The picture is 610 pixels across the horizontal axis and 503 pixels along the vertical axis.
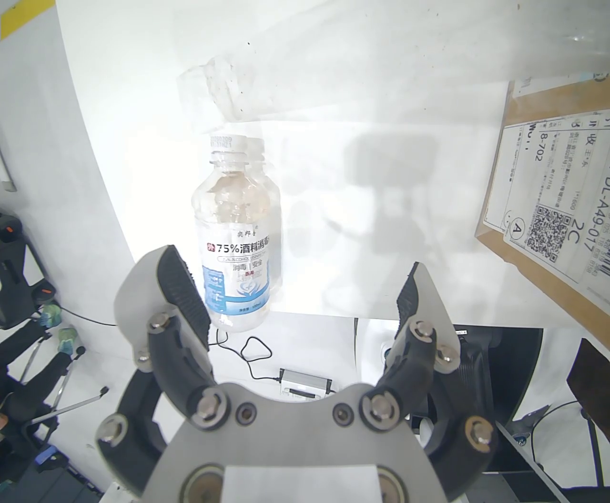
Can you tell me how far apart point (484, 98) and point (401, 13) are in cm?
8.6

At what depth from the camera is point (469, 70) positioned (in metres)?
0.152

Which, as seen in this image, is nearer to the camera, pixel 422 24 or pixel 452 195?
pixel 422 24

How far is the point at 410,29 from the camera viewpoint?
0.489 feet

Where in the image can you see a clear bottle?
(236, 229)

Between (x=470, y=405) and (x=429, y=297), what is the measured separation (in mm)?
43

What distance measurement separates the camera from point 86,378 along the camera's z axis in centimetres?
181.6

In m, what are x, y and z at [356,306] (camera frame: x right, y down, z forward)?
(0.069, 0.061, 0.261)

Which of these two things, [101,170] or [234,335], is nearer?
[101,170]

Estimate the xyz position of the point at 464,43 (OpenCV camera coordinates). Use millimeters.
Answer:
(119, -149, 145)

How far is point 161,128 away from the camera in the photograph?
0.702 ft

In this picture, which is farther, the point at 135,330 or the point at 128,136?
the point at 128,136

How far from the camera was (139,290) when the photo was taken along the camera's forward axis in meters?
0.093

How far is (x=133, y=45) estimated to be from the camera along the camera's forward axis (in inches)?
7.31

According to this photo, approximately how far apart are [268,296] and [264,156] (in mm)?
138

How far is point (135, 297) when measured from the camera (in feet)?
0.300

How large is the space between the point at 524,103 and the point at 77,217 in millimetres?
1571

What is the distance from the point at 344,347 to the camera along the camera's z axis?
1.084 metres
